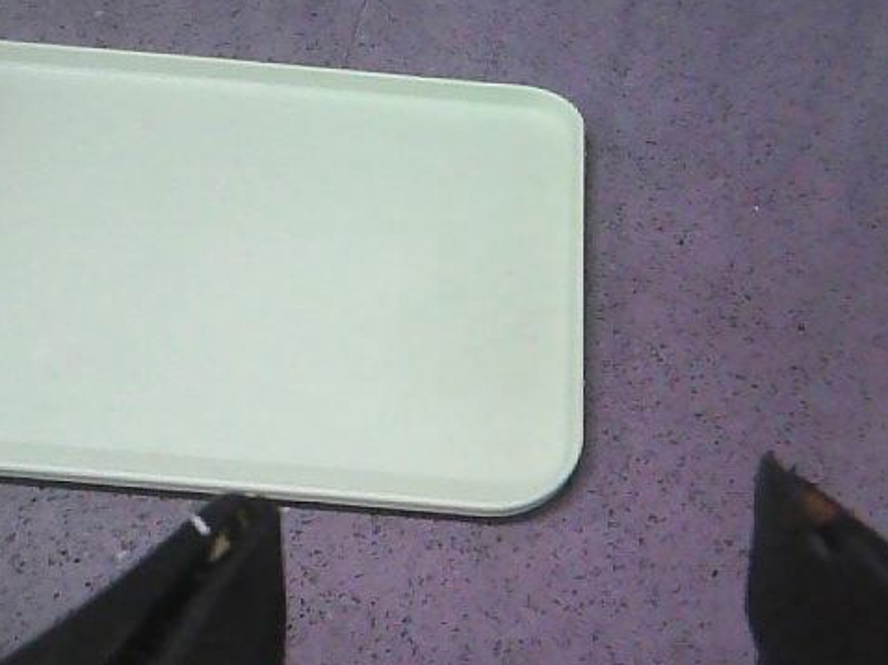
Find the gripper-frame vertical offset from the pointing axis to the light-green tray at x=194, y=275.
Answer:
Down: 6.0 cm.
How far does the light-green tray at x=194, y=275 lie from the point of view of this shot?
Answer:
40.3 cm.
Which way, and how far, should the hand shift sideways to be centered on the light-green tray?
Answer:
Left: 13.6 cm.
